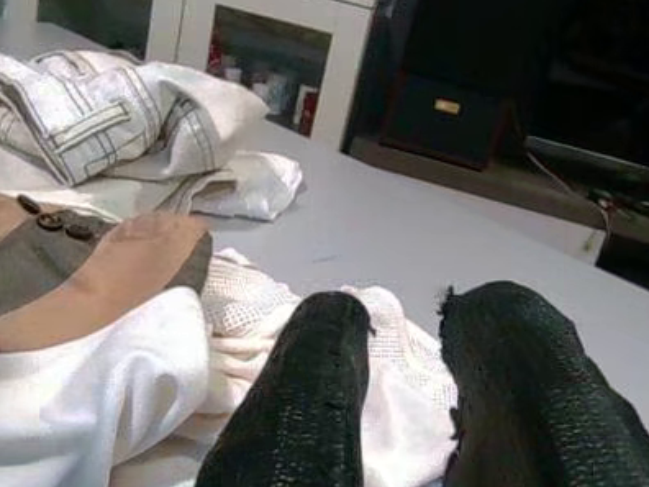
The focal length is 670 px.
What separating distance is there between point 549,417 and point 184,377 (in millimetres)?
154

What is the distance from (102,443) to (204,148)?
0.305 metres

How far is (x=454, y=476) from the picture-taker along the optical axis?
94 mm

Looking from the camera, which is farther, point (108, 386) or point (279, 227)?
point (279, 227)

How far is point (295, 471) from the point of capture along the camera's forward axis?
0.061 m

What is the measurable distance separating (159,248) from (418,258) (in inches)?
12.50

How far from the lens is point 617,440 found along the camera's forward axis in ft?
0.202

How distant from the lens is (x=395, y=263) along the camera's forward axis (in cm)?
53.6

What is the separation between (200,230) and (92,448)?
0.111 m

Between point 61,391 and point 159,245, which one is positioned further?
point 159,245

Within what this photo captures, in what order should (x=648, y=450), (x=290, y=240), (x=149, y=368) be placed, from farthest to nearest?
(x=290, y=240)
(x=149, y=368)
(x=648, y=450)

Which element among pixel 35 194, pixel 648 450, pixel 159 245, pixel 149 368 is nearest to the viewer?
pixel 648 450

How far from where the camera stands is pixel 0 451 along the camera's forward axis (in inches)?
7.78

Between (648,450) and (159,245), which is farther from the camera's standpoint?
(159,245)

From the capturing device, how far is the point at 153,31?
129.4 centimetres

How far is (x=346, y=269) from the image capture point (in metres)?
0.498

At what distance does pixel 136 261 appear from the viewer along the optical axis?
271mm

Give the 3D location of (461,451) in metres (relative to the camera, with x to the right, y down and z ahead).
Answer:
(0.019, 0.029, 0.092)

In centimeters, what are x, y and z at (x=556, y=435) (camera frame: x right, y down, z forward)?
(2.3, 1.9, 6.3)

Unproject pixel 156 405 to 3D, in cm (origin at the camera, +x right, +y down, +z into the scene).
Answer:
(-5.0, 4.8, 19.7)

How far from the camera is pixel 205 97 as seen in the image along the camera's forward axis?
0.469 m

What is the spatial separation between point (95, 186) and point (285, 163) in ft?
0.732

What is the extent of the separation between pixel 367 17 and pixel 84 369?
3.635 ft
